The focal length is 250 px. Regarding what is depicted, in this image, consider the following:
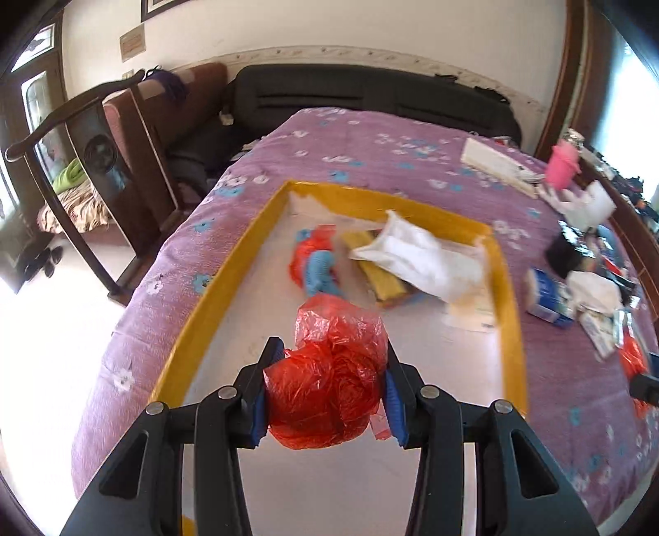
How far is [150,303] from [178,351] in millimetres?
89

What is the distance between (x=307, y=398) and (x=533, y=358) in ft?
0.771

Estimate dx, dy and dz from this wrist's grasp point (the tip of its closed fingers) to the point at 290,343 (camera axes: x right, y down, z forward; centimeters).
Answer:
(-2.8, 1.4, 5.2)

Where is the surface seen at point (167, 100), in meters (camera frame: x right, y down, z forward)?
(-0.786, -0.858, 0.816)

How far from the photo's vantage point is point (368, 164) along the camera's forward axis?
0.381 meters

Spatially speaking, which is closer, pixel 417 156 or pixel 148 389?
pixel 148 389

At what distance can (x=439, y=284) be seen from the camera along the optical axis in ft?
0.587

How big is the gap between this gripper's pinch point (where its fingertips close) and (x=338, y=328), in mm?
39

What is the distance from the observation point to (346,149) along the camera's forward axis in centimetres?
41.7

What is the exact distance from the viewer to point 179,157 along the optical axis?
976 mm

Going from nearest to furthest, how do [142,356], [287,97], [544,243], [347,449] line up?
[347,449] < [142,356] < [544,243] < [287,97]

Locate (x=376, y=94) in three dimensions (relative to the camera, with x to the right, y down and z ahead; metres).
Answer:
(0.271, -1.042, 1.152)

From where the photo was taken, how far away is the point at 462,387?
164mm

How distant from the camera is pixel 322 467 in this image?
0.421 feet

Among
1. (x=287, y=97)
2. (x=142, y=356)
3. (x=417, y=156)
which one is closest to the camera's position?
(x=142, y=356)

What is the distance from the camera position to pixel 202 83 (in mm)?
1009

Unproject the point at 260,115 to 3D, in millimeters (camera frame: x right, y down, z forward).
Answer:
(-400, -954, 1240)

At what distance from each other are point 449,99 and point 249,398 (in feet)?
5.480

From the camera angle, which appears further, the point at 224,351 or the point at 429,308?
the point at 429,308

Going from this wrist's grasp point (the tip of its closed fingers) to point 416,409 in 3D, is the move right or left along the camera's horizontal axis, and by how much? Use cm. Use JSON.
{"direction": "right", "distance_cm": 2.8}

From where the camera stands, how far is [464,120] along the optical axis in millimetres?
1143

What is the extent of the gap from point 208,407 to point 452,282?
0.588ft

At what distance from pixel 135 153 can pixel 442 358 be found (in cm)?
127.0

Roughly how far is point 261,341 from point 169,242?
0.544ft

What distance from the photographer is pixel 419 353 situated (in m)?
0.183

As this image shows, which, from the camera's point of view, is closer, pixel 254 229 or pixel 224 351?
pixel 224 351

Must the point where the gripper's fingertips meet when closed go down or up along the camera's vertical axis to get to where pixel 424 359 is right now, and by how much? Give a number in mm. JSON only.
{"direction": "down", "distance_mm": 29}
